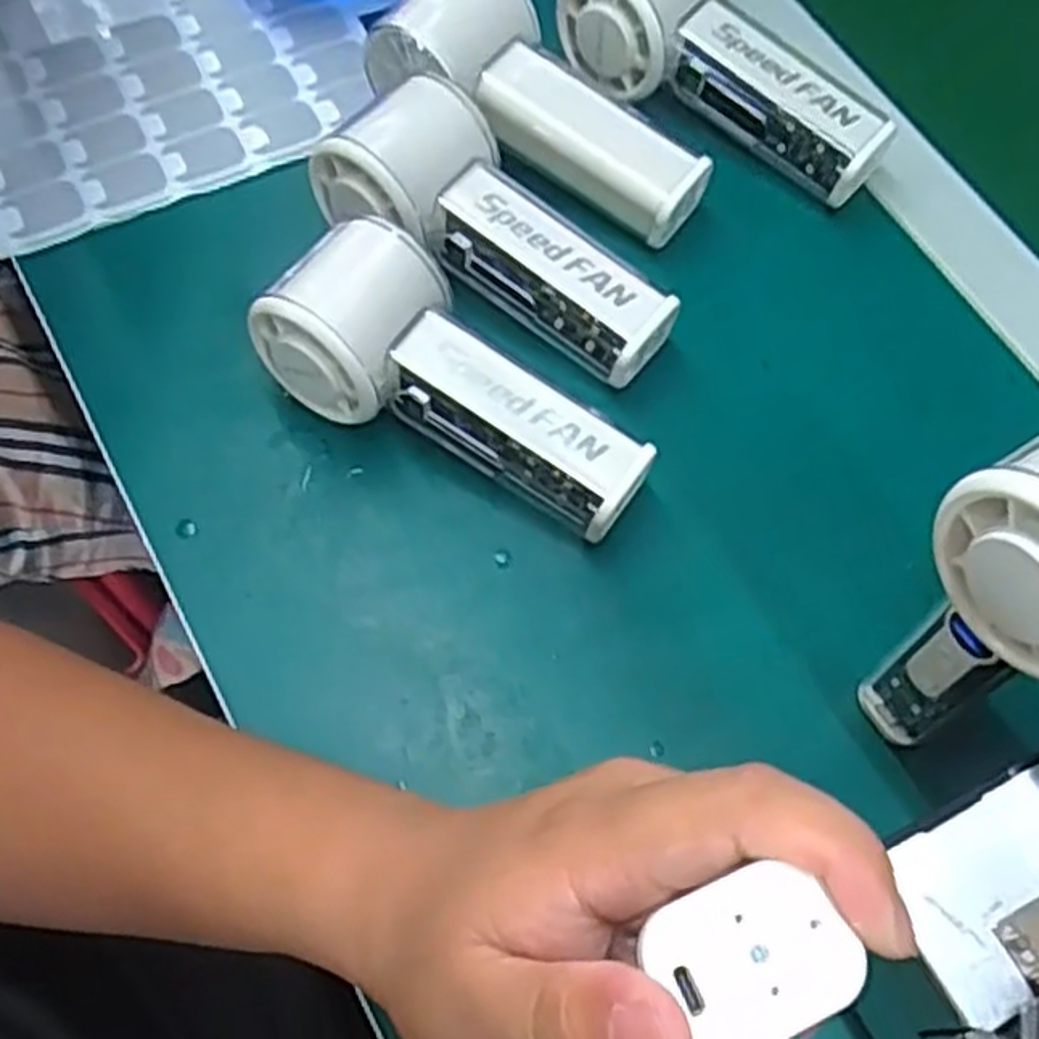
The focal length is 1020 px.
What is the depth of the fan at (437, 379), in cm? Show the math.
Edge pixels: (290, 269), (605, 539)
True size ≈ 15.9 cm
Size in pixels = sqrt((605 - 290)^2 + (539 - 269)^2) = 415 px
Distance from the camera = focal length * true size / size in pixels = 1020 * 15.9 / 415 = 39.1 cm
